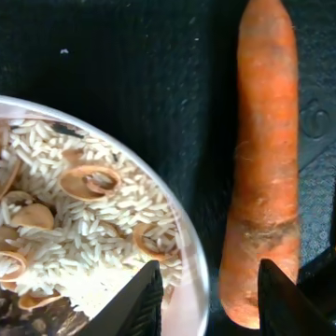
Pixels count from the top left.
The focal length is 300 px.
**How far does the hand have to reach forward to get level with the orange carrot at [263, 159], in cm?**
2.6 centimetres

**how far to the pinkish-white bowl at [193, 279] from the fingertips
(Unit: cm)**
1.0 centimetres

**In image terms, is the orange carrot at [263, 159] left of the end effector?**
no

